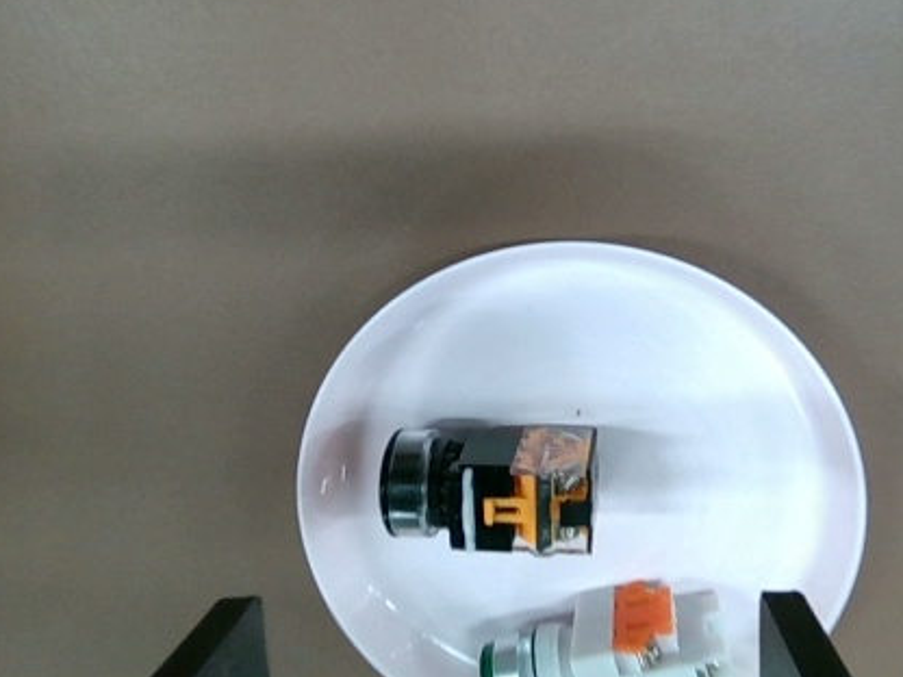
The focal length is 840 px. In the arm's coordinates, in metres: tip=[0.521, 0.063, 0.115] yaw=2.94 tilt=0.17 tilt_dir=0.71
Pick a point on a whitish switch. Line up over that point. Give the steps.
Whitish switch: at (595, 660)
Where the gripper would land: (567, 394)
Gap right in the picture ≈ 0.011 m
Gap up in the picture ≈ -0.079 m
Picture right, in the arm's axes = (cos(yaw), sin(yaw)) = (cos(2.94), sin(2.94)) = (-0.980, 0.200)
Picture up, in the arm's axes = (-sin(yaw), cos(yaw)) = (-0.200, -0.980)
Move = gap right × picture right + gap up × picture up = 0.011 × (-0.980, 0.200) + (-0.079) × (-0.200, -0.980) = (0.005, 0.080) m
Goal = tip + move = (0.521, 0.063) + (0.005, 0.080) = (0.526, 0.143) m
Length of the move = √(0.005² + 0.080²) = 0.080 m
Lined up before the move (within 0.02 m)? 0.080 ≥ 0.02, so no
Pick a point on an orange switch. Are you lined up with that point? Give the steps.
Orange switch: at (498, 484)
Where the gripper would land: (567, 394)
Gap right in the picture ≈ -0.018 m
Gap up in the picture ≈ -0.017 m
Picture right, in the arm's axes = (cos(yaw), sin(yaw)) = (cos(2.94), sin(2.94)) = (-0.980, 0.200)
Picture up, in the arm's axes = (-sin(yaw), cos(yaw)) = (-0.200, -0.980)
Move = gap right × picture right + gap up × picture up = -0.018 × (-0.980, 0.200) + (-0.017) × (-0.200, -0.980) = (0.021, 0.013) m
Goal = tip + move = (0.521, 0.063) + (0.021, 0.013) = (0.542, 0.076) m
Length of the move = √(0.021² + 0.013²) = 0.025 m
Lined up (within 0.02 m)? 0.025 ≥ 0.02, so no
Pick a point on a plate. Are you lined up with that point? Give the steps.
Plate: at (736, 365)
Where the gripper would land: (567, 394)
Gap right in the picture ≈ 0.055 m
Gap up in the picture ≈ 0.011 m
Picture right, in the arm's axes = (cos(yaw), sin(yaw)) = (cos(2.94), sin(2.94)) = (-0.980, 0.200)
Picture up, in the arm's axes = (-sin(yaw), cos(yaw)) = (-0.200, -0.980)
Move = gap right × picture right + gap up × picture up = 0.055 × (-0.980, 0.200) + 0.011 × (-0.200, -0.980) = (-0.056, 0.000) m
Goal = tip + move = (0.521, 0.063) + (-0.056, 0.000) = (0.465, 0.063) m
Length of the move = √((-0.056)² + 0.000²) = 0.056 m
Lined up (within 0.02 m)? 0.056 ≥ 0.02, so no
